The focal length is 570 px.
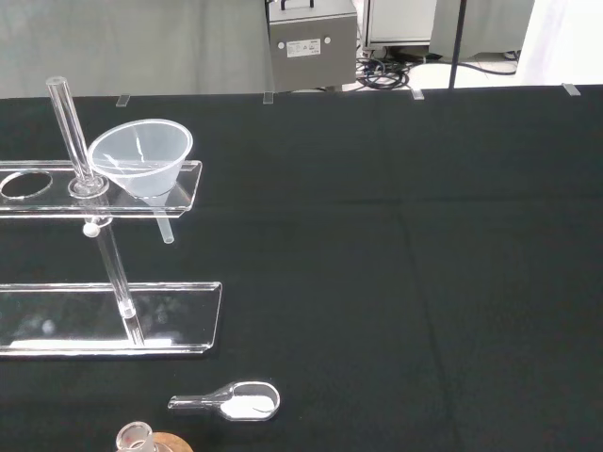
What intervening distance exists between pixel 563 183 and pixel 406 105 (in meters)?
0.305

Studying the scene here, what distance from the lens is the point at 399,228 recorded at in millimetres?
766

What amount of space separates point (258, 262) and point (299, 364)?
16.3 cm

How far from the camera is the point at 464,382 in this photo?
0.583 meters

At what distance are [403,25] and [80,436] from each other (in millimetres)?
2043

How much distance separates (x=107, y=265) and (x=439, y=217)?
433 millimetres

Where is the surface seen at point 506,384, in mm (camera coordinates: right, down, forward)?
(202, 158, 582)

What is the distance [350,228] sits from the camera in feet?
2.513

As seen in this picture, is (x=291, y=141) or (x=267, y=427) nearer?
(x=267, y=427)

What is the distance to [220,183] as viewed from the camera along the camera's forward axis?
84.6 centimetres

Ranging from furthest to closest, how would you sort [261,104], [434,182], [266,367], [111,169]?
[261,104] → [434,182] → [266,367] → [111,169]

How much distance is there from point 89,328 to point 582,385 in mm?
519

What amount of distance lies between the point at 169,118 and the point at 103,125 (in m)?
0.108

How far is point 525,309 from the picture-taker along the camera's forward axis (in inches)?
25.89

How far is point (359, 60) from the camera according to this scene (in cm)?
238.1

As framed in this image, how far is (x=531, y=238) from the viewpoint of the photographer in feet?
2.463

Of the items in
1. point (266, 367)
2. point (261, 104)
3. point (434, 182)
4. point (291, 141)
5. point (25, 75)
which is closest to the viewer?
point (266, 367)

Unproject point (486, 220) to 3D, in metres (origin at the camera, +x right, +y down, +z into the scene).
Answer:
(0.245, -0.008, 0.778)

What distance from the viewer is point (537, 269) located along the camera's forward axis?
2.319 ft

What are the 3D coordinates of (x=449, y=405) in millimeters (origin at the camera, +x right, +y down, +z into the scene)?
(141, 174, 563)

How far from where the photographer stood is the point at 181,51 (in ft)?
4.582

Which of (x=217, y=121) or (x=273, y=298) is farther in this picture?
(x=217, y=121)

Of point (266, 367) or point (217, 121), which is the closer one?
point (266, 367)
